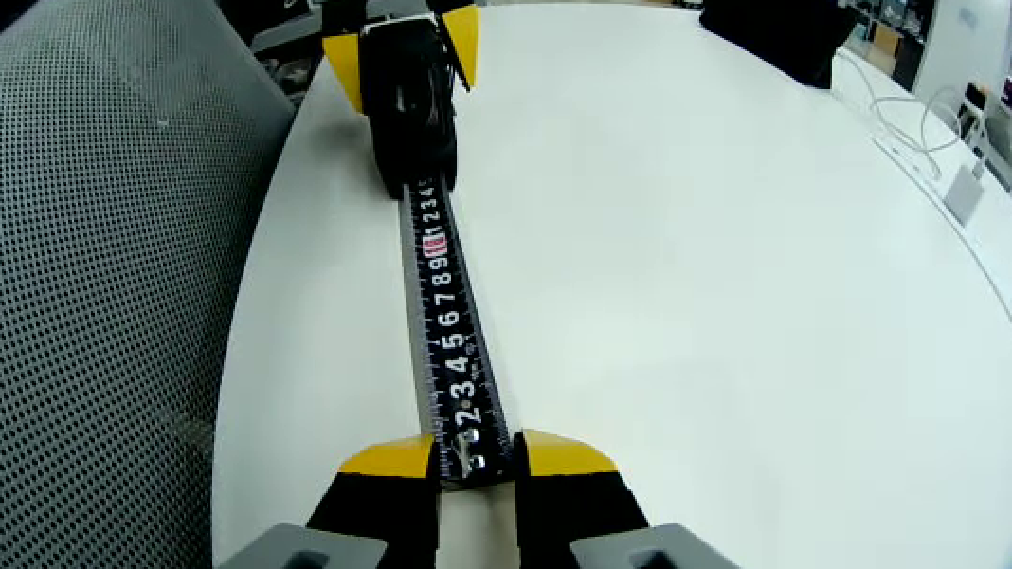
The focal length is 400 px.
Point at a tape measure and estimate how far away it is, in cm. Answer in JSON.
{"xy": [465, 418], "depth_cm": 12.1}
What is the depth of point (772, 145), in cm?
24.4
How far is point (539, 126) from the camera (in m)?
0.266
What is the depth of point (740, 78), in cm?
33.6
